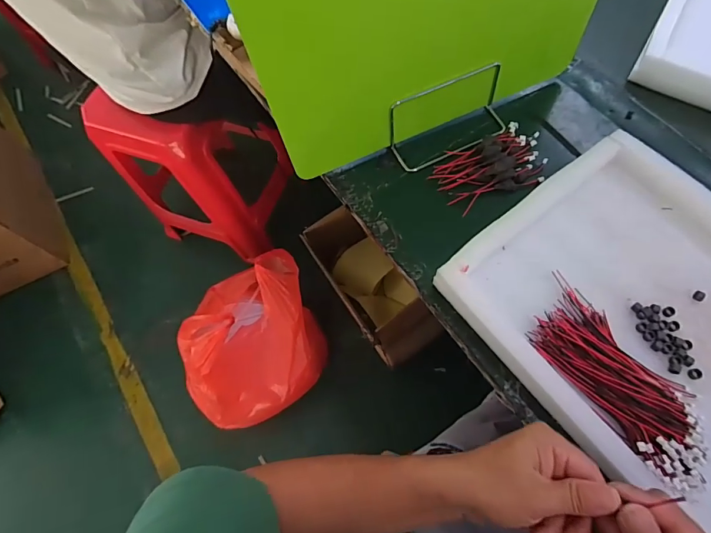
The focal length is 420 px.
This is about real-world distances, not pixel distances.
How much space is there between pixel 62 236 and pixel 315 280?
0.866 m

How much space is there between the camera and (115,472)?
1138mm

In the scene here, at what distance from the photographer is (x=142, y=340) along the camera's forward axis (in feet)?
4.184

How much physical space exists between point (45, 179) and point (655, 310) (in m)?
1.786

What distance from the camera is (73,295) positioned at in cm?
134.6

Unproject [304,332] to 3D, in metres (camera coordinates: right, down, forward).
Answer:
(-0.123, 0.164, 1.066)

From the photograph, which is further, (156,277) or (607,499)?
(156,277)

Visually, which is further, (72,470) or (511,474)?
(72,470)

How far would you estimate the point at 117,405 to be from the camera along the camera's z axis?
3.976ft

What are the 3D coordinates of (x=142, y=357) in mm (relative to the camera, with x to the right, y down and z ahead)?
(-593, 258, 1250)

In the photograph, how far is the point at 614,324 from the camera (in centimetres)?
40.0

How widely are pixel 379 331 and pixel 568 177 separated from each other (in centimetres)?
48.6

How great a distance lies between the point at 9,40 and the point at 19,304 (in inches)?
46.75

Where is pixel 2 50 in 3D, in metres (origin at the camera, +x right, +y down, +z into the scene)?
(-1.394, -0.860, 1.820)

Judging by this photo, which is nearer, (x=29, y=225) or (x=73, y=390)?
(x=73, y=390)

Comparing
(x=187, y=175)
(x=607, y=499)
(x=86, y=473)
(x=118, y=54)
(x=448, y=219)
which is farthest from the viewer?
(x=86, y=473)

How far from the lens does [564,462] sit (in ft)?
0.930

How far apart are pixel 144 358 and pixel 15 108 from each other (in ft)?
3.858

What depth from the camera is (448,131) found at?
540 mm

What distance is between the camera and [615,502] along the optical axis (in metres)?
0.255

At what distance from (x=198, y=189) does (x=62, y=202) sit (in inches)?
28.82

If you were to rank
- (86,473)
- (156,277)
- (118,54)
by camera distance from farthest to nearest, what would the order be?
1. (156,277)
2. (86,473)
3. (118,54)

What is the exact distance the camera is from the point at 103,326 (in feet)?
4.260
